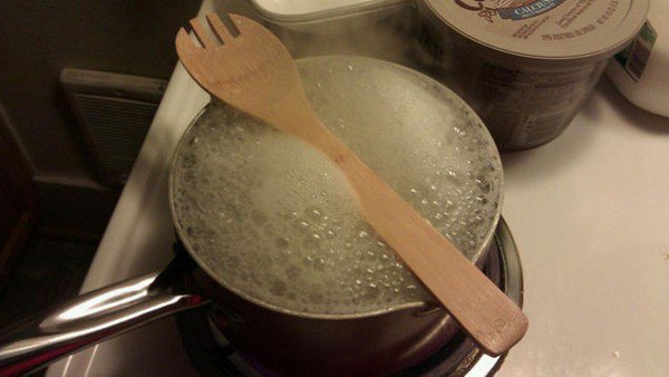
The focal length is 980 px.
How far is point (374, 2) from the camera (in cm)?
74.1
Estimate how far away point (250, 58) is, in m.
0.646
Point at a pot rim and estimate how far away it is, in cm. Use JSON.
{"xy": [336, 316], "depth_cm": 52.9}
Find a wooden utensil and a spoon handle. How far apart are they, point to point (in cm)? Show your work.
Wooden utensil: pixel (400, 228), depth ≈ 56.6 cm
Spoon handle: pixel (427, 251), depth ≈ 55.5 cm
Offset in the image plane ≈ 1.9 cm
Depth offset = 56.6 − 55.5 = 1.1 cm
Total distance = √(offset in the image plane² + depth offset²) = √(1.9² + 1.1²) = 2.2 cm
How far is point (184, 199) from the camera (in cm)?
58.3
